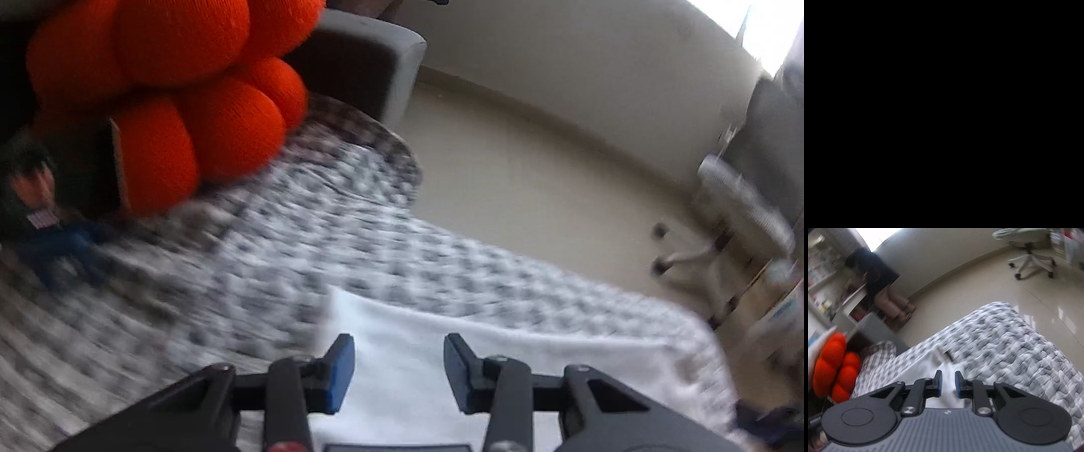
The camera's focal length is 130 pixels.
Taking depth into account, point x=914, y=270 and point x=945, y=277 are 0.47 m apart.
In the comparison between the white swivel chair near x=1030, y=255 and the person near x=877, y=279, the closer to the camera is the white swivel chair.
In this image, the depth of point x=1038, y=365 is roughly 0.16 m.
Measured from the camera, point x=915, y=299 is 1.92 m away.
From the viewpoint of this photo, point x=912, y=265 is 1.56 m away.
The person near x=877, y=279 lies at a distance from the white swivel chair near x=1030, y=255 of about 1.60 m.
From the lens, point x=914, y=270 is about 1.62 m away.
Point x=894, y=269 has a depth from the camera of 1.55 m.
